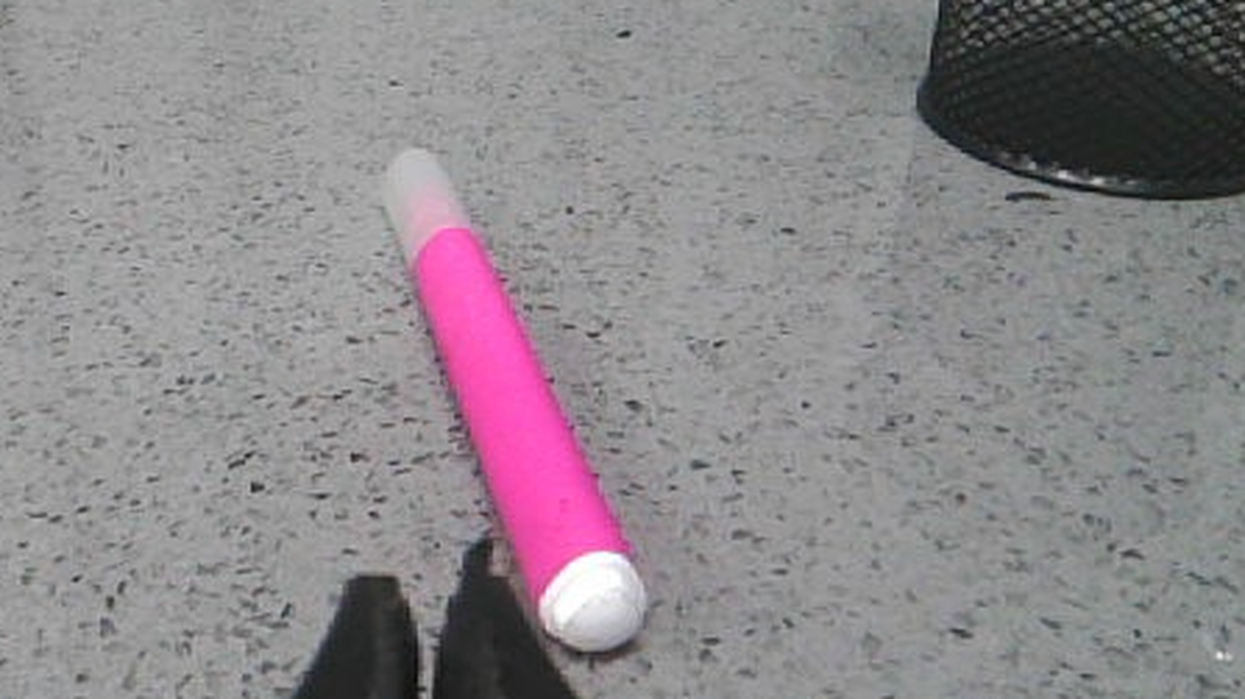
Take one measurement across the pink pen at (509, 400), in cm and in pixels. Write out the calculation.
Actual span ~ 1.5 cm
Endpoints: (462, 419), (550, 385)
Apparent span = sqrt((550 - 462)**2 + (419 - 385)**2) = 94 px
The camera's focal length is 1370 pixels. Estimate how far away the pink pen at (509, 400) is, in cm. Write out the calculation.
Distance = focal length * actual span / apparent span = 1370 * 1.5 / 94 = 21.9 cm
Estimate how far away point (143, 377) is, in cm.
24.7
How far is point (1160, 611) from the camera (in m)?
0.195
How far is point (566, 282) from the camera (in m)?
0.271
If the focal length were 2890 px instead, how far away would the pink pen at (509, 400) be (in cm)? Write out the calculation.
Distance = focal length * actual span / apparent span = 2890 * 1.5 / 94 = 46.1 cm
